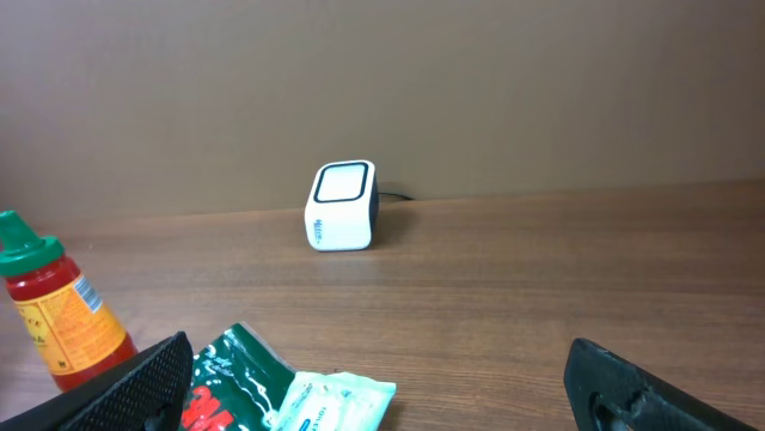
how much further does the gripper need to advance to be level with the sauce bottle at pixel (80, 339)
~6.7 inches
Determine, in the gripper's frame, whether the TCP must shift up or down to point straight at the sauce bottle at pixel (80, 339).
down
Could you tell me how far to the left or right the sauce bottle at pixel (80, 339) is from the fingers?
left 9.6 inches
